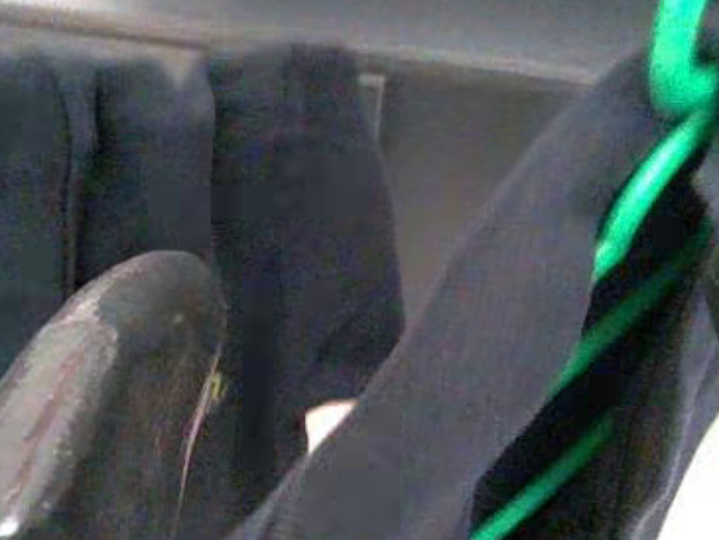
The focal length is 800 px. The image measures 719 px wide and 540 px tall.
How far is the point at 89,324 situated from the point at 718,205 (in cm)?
8.1

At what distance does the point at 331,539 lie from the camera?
0.106 metres

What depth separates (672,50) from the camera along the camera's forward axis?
9.9 cm

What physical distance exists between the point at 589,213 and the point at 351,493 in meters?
0.049

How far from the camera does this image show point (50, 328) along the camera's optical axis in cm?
7.3

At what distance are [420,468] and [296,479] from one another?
0.72 inches

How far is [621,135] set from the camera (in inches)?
4.16

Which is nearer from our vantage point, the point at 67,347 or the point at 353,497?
the point at 67,347

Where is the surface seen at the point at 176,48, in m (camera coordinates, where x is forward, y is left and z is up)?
(0.582, 0.135, 0.162)

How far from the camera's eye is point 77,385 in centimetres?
6.5

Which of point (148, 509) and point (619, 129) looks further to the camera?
point (619, 129)

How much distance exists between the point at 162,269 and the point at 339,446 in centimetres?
3.7

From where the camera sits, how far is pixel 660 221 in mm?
111

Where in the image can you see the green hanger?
(653, 156)

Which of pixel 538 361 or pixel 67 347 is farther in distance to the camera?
pixel 538 361

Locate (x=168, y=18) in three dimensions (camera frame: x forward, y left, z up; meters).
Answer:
(0.567, 0.137, 0.179)

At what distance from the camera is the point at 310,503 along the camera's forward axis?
0.107 m

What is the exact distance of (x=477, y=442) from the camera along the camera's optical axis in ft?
0.338
